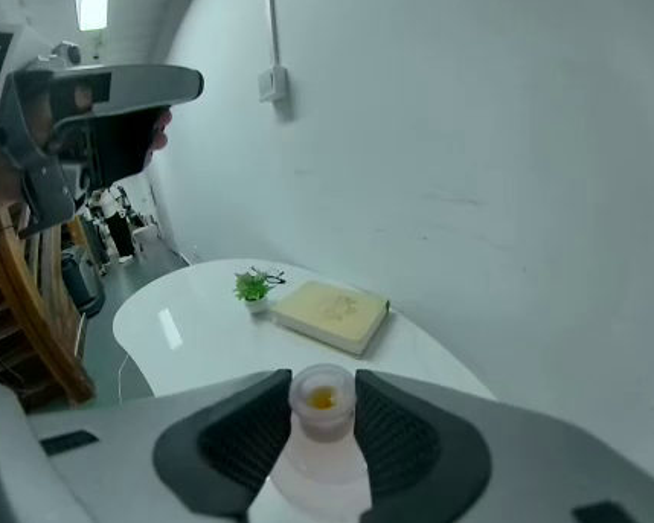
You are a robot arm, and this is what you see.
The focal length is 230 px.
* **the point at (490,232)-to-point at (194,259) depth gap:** 189 cm
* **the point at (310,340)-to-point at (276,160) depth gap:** 22 cm
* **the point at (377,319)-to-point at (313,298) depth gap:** 7 cm
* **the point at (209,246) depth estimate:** 160 cm
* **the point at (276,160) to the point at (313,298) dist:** 46 cm
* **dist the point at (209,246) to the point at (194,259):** 84 cm
